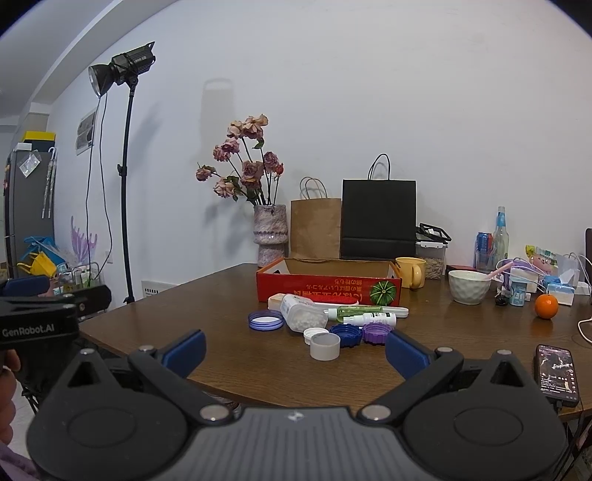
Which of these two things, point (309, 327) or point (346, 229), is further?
point (346, 229)

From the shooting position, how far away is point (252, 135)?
30.31 inches

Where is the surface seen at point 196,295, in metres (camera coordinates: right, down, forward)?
(-0.261, 0.075, 0.677)

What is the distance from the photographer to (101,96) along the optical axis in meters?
0.786

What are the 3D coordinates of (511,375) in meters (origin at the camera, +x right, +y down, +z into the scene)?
(0.069, 0.035, 0.063)

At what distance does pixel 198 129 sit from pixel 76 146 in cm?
147.2

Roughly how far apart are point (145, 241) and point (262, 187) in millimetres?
835

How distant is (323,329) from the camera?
1.422 ft

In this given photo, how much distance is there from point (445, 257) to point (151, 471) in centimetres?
104.4

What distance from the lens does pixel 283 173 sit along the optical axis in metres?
1.059

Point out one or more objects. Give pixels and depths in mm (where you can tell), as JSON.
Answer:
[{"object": "red cardboard box", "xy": [329, 292], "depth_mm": 592}, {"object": "grey cap", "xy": [325, 346], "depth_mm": 370}, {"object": "small white bottle", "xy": [377, 319], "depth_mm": 465}, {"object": "blue cap", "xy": [346, 335]}, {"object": "black bag", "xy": [377, 218], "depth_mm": 865}, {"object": "green spray bottle", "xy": [355, 312], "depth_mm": 497}]

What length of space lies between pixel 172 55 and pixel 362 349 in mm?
1758

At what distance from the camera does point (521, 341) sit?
14.18 inches

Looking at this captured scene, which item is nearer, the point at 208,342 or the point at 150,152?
the point at 208,342

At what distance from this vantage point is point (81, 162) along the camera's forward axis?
1.579 meters

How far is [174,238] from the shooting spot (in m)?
1.317

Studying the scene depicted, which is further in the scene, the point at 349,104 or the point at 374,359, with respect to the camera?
the point at 349,104

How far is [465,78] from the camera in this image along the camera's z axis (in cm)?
72.6
